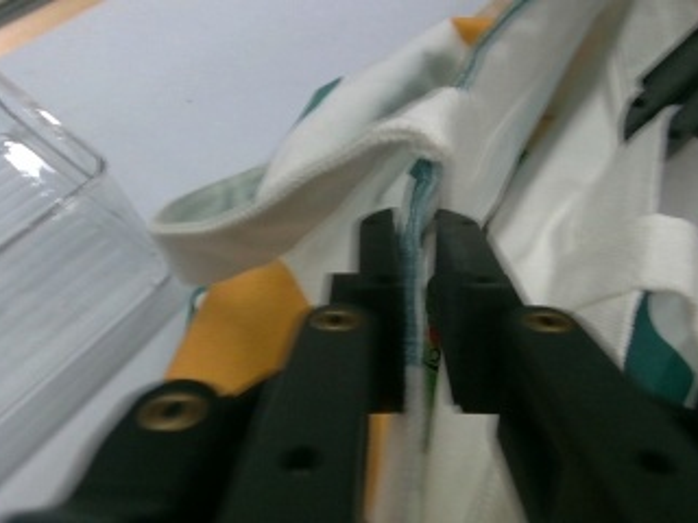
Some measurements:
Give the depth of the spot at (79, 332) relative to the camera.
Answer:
approximately 23.3 cm
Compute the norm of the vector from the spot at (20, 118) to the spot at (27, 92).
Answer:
approximately 2.4 cm
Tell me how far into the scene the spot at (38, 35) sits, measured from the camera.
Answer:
approximately 34.9 cm
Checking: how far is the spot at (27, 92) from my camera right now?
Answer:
approximately 31.9 cm
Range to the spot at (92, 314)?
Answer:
approximately 23.7 cm
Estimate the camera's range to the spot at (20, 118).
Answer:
approximately 30.6 cm
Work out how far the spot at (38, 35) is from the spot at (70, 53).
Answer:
approximately 3.5 cm
